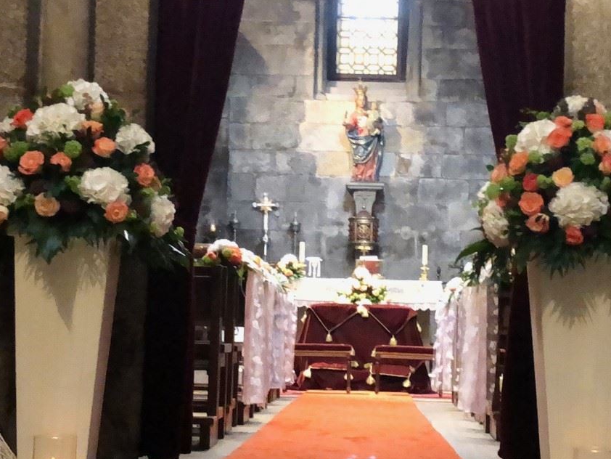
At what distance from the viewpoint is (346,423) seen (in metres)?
6.34

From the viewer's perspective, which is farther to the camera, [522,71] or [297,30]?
[297,30]

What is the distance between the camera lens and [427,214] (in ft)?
40.3

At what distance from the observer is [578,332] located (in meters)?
3.63

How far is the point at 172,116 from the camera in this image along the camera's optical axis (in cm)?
456

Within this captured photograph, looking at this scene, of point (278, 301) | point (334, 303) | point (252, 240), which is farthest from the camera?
point (252, 240)

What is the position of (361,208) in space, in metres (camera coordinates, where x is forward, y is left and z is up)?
(12.24, -0.65, 0.25)

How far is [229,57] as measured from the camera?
4.66 metres

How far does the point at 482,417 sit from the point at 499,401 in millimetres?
862

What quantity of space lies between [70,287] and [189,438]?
1.21 metres

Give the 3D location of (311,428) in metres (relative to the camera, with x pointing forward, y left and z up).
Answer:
(6.05, -0.04, -1.15)

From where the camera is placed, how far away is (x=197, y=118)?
4551mm

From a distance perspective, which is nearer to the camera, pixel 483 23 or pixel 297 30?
pixel 483 23

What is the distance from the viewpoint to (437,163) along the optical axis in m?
12.3

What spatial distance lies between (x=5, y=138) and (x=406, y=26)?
965 centimetres

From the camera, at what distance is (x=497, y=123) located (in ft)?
14.7

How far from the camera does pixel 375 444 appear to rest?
5223mm

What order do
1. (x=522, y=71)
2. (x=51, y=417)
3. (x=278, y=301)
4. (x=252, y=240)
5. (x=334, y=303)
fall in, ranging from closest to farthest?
(x=51, y=417) < (x=522, y=71) < (x=278, y=301) < (x=334, y=303) < (x=252, y=240)

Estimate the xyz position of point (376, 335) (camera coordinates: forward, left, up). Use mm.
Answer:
(9471, -645, -969)

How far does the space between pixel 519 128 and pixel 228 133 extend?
828 centimetres

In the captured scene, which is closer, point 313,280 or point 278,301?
point 278,301

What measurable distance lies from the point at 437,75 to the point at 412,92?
1.20 feet

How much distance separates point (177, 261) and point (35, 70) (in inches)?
44.7
